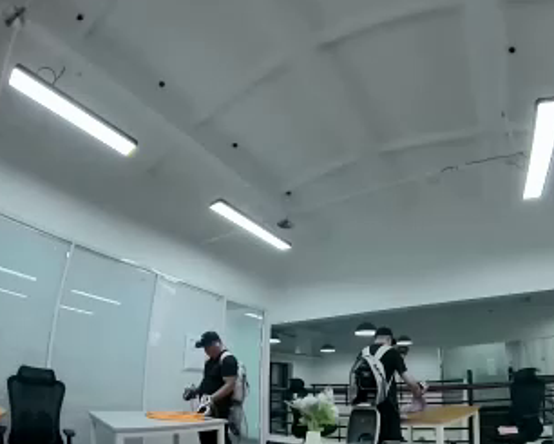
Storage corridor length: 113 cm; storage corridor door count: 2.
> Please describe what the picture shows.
The picture shows an indoor space with a pale ceiling and bright linear lights, where people wearing dark caps and backpacks are standing at tables.
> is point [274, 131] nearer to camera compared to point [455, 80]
No.
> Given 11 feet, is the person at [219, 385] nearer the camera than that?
Yes.
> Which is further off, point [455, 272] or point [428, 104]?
Point [455, 272].
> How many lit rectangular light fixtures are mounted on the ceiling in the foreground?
Three light fixtures.
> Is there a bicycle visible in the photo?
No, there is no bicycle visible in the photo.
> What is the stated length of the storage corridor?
The stated length of the storage corridor is 113 cm.
